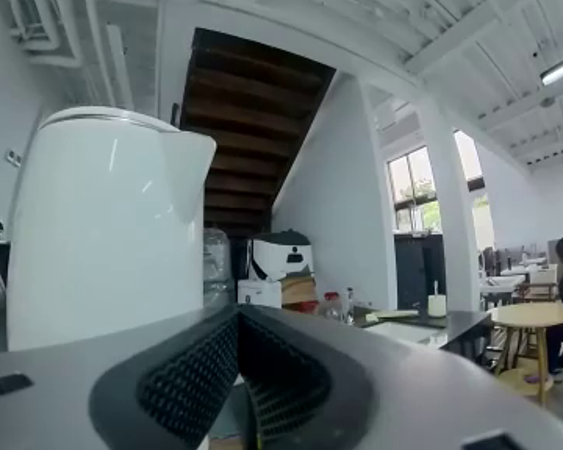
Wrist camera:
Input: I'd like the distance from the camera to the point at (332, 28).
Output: ~57.6 inches
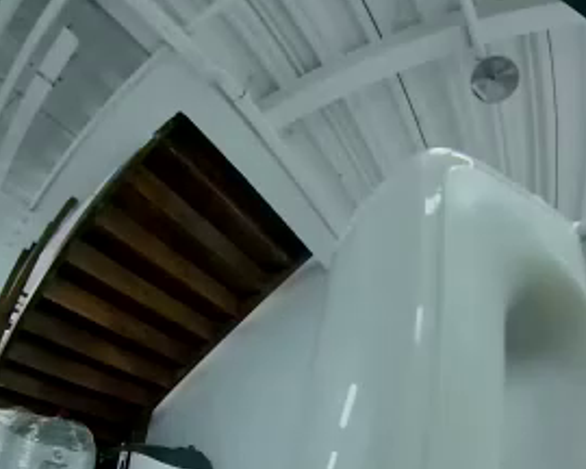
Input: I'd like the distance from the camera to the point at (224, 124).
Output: ~65.2 inches
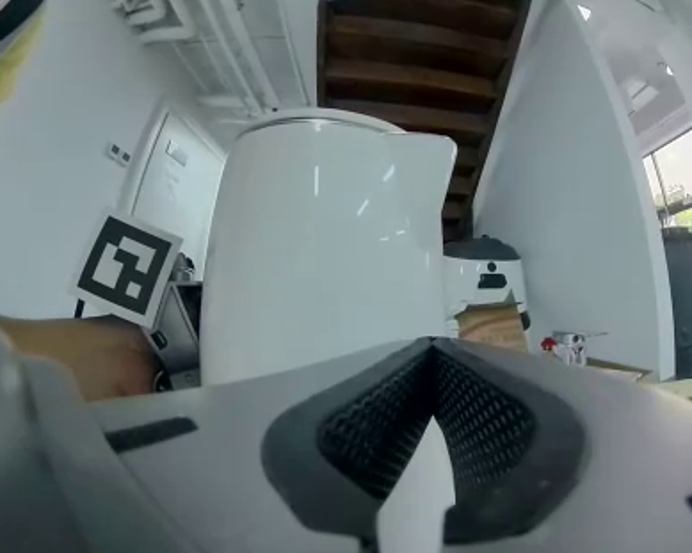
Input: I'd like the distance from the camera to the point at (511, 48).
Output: ~41.4 inches
